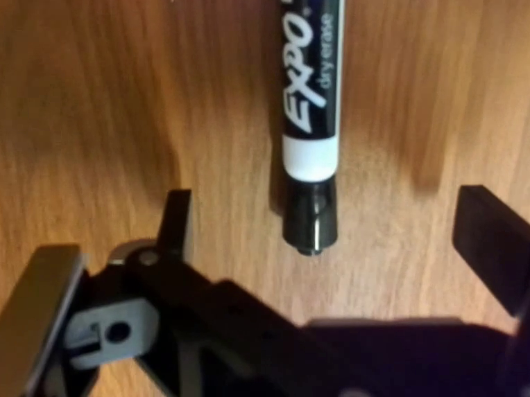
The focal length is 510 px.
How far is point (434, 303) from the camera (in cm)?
19.3
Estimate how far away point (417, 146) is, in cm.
16.8
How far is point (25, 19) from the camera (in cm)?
14.8
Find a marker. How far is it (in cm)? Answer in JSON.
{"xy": [312, 57], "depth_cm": 13.9}
